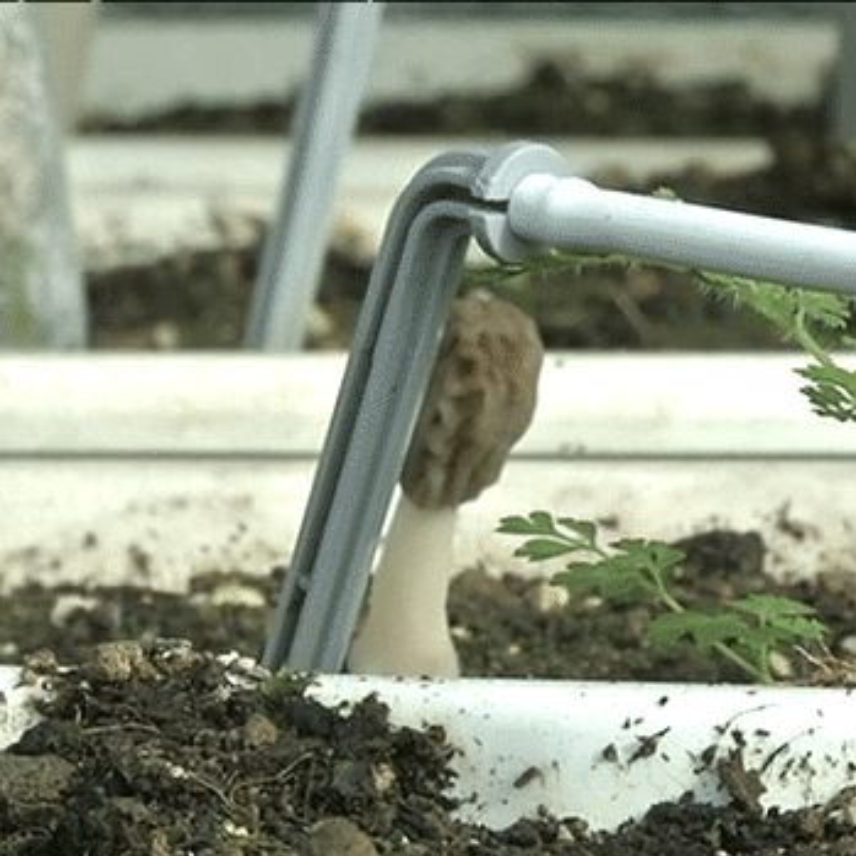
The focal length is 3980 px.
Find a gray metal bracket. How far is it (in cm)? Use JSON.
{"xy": [383, 396], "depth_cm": 72.1}
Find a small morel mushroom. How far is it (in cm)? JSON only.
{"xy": [447, 479], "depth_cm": 82.5}
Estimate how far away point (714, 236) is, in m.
0.653
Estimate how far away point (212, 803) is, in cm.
68.8
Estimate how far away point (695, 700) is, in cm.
70.6
